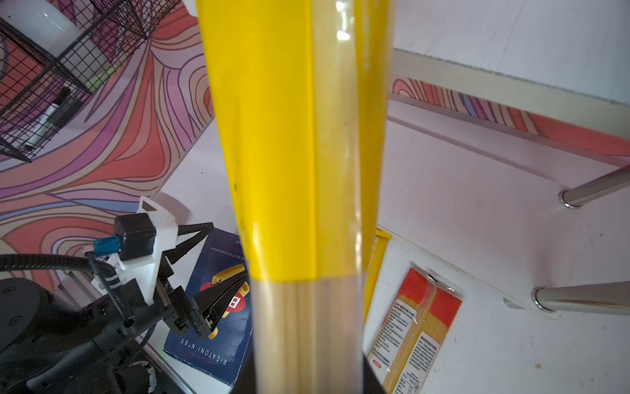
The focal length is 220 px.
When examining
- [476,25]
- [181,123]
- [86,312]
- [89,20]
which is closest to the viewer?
[476,25]

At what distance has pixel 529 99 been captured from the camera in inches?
4.64

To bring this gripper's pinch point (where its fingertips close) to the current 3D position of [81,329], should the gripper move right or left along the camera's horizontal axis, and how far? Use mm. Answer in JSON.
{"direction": "left", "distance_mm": 212}

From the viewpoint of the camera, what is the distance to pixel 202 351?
34.6 centimetres

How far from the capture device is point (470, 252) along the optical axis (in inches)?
13.35

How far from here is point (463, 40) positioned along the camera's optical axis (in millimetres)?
129

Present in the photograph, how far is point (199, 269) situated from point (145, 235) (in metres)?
0.213

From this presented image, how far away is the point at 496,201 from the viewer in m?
0.360

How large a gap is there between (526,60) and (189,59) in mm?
662

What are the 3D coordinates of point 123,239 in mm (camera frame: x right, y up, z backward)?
(-157, -36, -195)

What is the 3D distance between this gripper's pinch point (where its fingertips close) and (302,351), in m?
0.042

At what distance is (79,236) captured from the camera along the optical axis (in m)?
0.508

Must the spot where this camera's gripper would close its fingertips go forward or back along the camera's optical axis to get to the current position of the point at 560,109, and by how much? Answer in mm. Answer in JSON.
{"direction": "forward", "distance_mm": 20}

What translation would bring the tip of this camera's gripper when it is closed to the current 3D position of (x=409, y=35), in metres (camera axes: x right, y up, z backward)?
(0.068, 0.144, -0.043)

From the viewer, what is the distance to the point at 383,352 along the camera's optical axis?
0.340 m

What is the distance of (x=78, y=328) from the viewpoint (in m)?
0.210

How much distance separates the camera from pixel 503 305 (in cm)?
36.1

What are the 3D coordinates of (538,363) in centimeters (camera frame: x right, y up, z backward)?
(35.5, -23.4, -32.9)

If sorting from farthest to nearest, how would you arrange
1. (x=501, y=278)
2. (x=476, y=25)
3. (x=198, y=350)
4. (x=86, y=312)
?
(x=198, y=350) → (x=501, y=278) → (x=86, y=312) → (x=476, y=25)

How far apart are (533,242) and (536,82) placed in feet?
1.105

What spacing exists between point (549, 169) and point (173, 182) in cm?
82.3

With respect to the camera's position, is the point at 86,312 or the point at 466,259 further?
the point at 466,259

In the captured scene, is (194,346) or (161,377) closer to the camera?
(194,346)

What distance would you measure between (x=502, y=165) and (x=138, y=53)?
0.741 metres

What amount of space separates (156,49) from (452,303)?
756 millimetres

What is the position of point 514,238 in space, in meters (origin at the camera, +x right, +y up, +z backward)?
(0.324, -0.061, -0.336)
